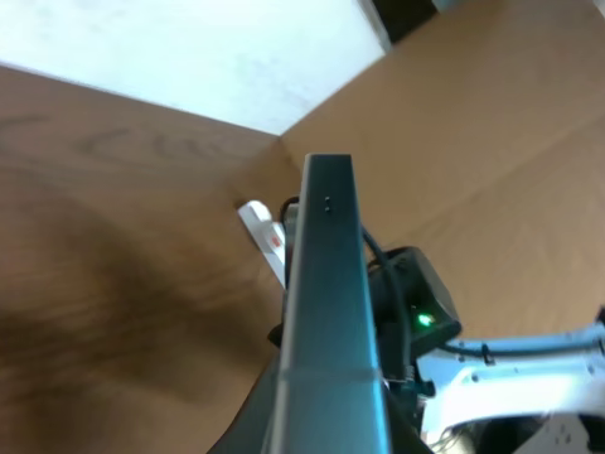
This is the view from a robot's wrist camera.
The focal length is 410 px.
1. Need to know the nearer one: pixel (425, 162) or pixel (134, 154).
Pixel (134, 154)
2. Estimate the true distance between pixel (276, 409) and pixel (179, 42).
0.641 metres
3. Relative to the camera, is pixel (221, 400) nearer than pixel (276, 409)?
No
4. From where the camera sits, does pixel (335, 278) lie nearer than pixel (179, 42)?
Yes
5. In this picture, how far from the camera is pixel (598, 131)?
0.832 metres
